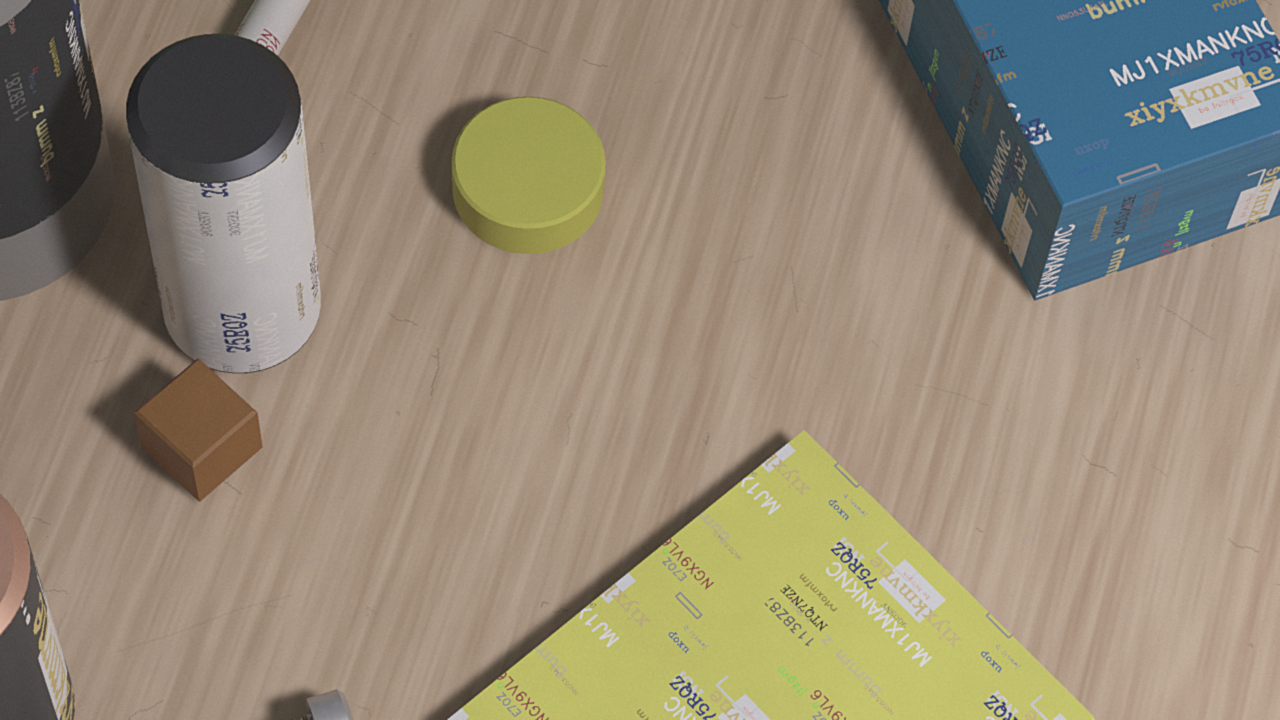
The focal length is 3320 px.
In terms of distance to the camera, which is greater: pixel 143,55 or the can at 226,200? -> pixel 143,55
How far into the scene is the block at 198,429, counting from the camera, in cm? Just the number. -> 106.9
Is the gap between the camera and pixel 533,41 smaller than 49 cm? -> no
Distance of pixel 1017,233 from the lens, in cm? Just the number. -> 112.8
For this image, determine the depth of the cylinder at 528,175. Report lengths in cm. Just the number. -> 112.7
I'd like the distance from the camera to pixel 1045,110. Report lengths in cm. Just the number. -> 109.3
